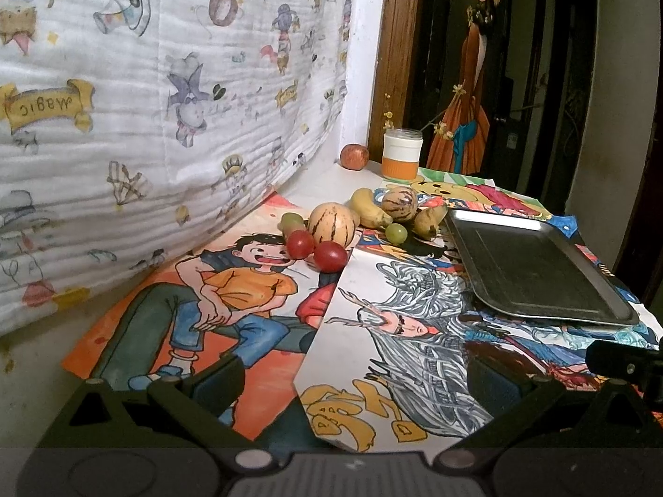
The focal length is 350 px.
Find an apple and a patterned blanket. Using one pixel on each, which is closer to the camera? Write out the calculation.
Apple: pixel (354, 156), depth ≈ 73.1 cm
Patterned blanket: pixel (117, 113), depth ≈ 15.8 cm
Comparison: 15.8 < 73.1
Closer to the camera: patterned blanket
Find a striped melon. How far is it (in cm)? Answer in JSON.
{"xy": [333, 223], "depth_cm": 35.1}
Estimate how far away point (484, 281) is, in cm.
35.2
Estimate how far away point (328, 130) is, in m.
0.590
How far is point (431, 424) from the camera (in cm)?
17.0
